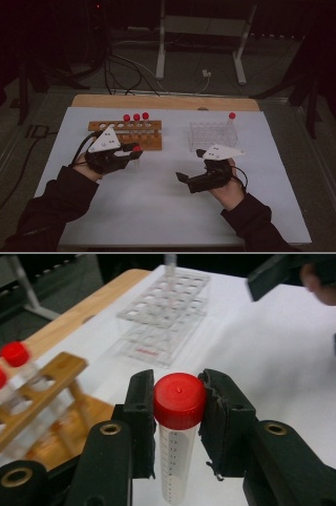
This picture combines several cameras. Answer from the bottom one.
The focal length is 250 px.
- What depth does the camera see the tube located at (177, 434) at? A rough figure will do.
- around 93 mm
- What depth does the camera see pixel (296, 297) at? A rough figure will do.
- around 477 mm
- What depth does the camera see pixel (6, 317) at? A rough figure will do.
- around 1668 mm
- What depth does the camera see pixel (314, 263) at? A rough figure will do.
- around 212 mm
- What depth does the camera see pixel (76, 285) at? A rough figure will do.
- around 1963 mm
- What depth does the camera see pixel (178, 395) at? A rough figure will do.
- around 88 mm
